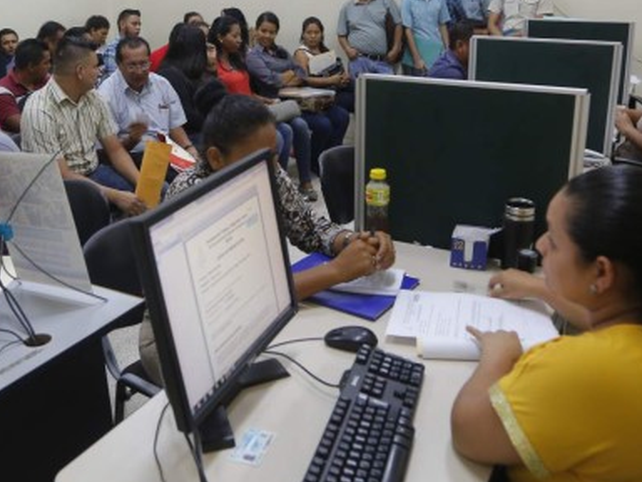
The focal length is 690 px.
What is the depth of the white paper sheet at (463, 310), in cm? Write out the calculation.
Edge pixels: (387, 323), (557, 331)
Physical size: about 37.8 cm
Size in pixels = sqrt((557 - 387)^2 + (331 - 323)^2) = 170 px
Distance from the camera = focal length * physical size / size in pixels = 690 * 37.8 / 170 = 153.4 cm
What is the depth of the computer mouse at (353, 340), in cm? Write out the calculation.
Edge pixels: (323, 339), (377, 339)
Physical size: about 11.5 cm
Size in pixels = 377 - 323 = 54 px
Distance from the camera = focal length * physical size / size in pixels = 690 * 11.5 / 54 = 146.9 cm
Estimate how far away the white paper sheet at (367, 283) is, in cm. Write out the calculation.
Edge pixels: (330, 288), (401, 288)
Physical size: about 18.0 cm
Size in pixels = 401 - 330 = 71 px
Distance from the camera = focal length * physical size / size in pixels = 690 * 18.0 / 71 = 174.9 cm
